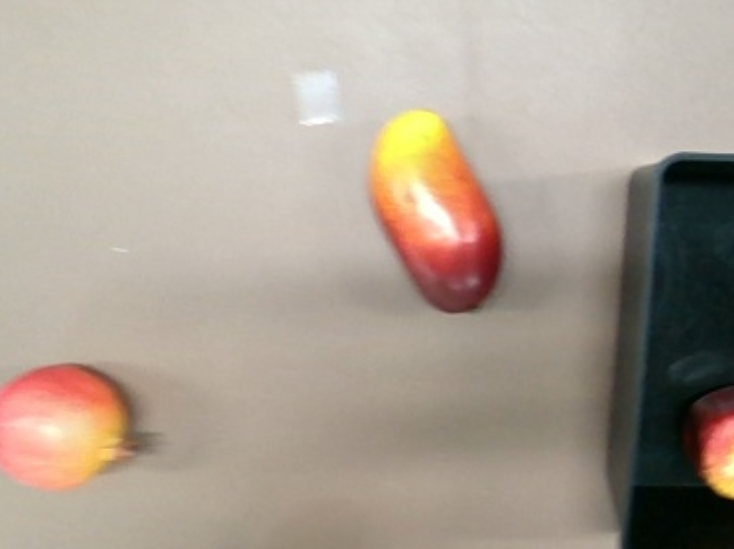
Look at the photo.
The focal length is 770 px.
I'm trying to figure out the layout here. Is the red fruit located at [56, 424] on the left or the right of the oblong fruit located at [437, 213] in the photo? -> Left.
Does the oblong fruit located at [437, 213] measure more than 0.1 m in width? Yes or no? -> No.
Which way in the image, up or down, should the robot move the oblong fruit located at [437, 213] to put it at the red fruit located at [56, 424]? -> Down.
